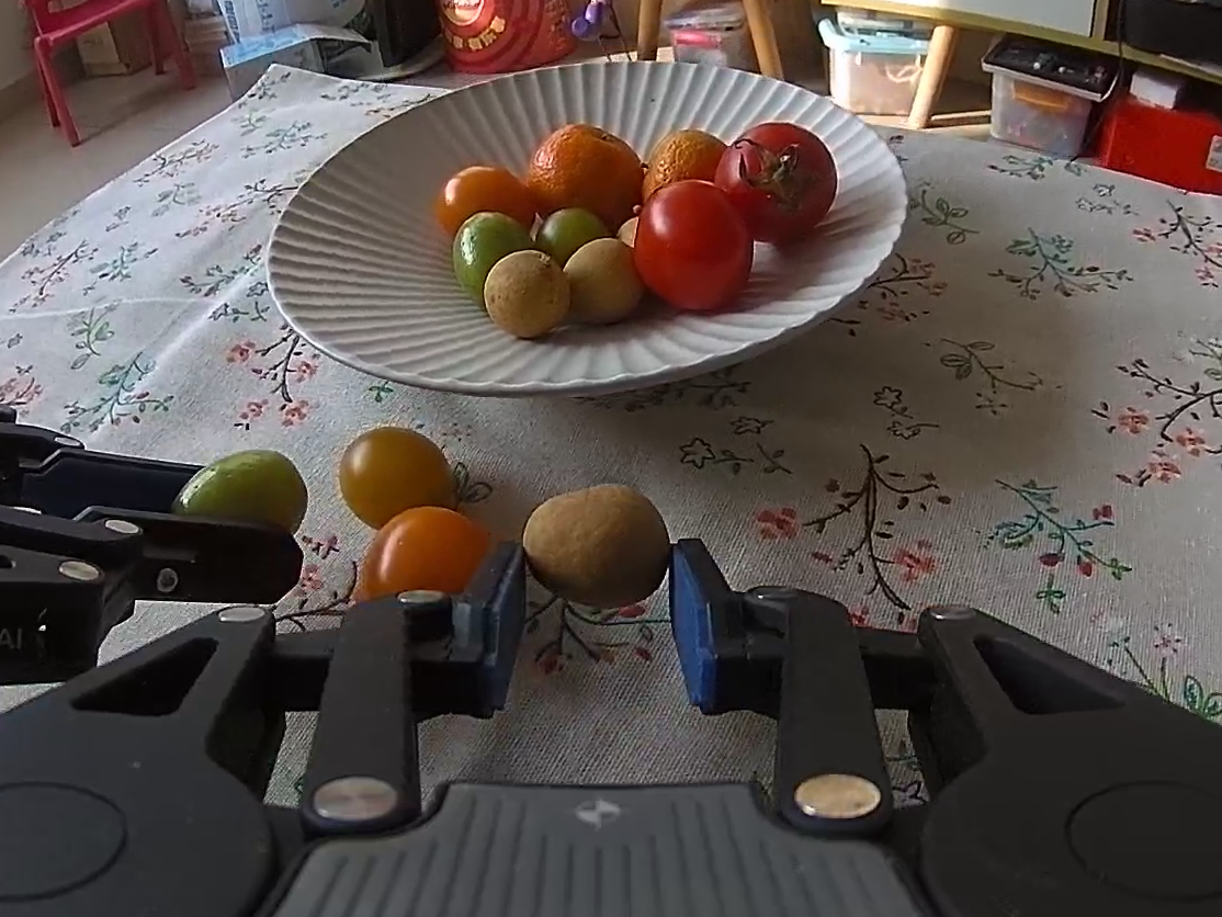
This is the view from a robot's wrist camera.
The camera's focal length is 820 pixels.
If the camera swivels sideways, in which direction, left or right, is the white ribbed plate located at column 360, row 271 lost before it is ever centred?

right

An arm moving in from the image's right side grabs the first object it reaches horizontally. Which is it, the yellow-green tomato located at column 245, row 484 or the orange tomato located at column 482, row 187?

the orange tomato

Dragging a cursor across the photo from the right edge to the left edge, which would it pass first, the yellow-green tomato located at column 245, row 484 or the orange tomato located at column 482, row 187?

the orange tomato

